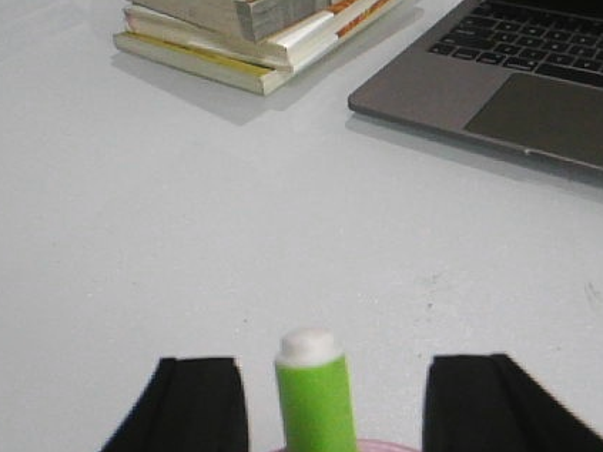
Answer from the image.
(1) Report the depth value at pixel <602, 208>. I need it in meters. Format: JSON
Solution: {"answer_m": 0.376}
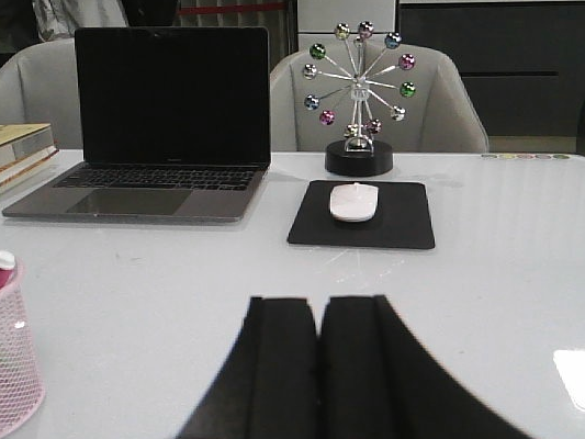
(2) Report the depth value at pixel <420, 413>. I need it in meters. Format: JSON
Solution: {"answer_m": 0.079}
